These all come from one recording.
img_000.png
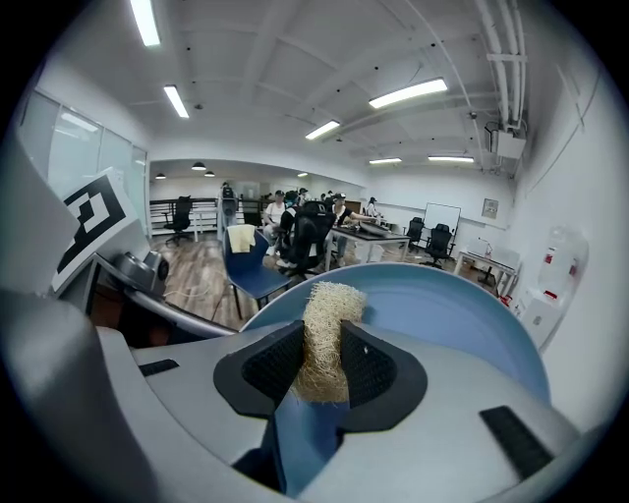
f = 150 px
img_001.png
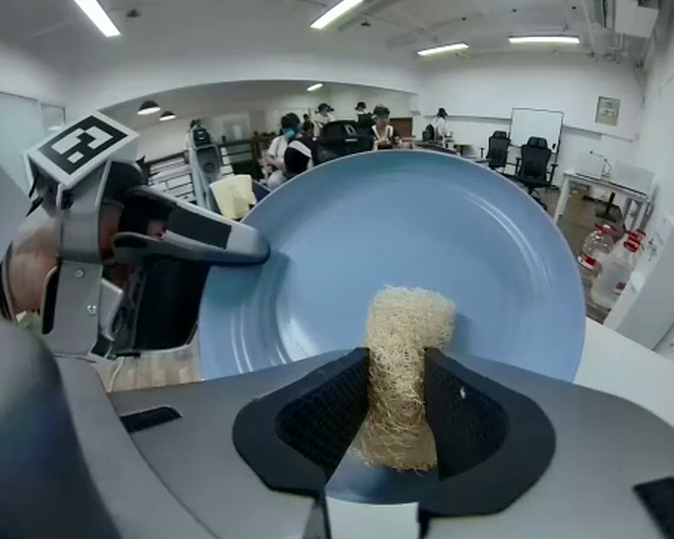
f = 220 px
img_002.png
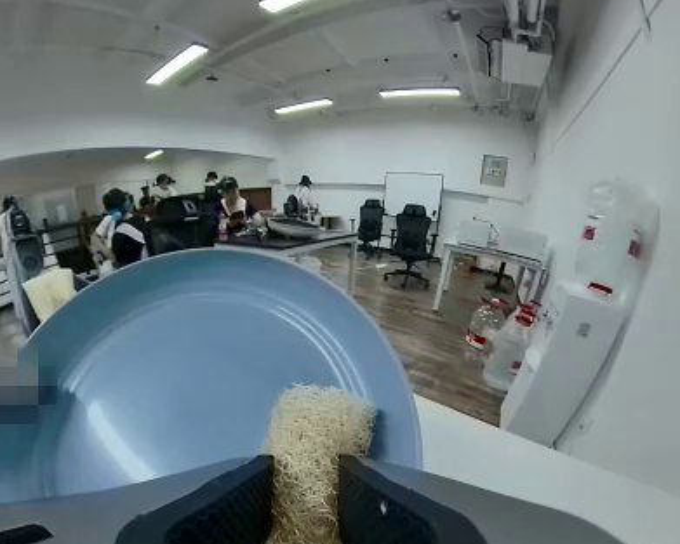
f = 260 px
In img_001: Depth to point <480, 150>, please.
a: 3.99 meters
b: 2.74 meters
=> a: 3.99 meters
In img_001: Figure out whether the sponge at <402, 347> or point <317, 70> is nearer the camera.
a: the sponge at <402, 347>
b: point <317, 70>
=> a: the sponge at <402, 347>
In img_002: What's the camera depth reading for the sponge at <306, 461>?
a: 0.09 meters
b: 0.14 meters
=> a: 0.09 meters
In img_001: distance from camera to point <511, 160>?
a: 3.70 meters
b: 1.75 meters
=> a: 3.70 meters
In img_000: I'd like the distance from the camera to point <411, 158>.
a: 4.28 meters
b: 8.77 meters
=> a: 4.28 meters
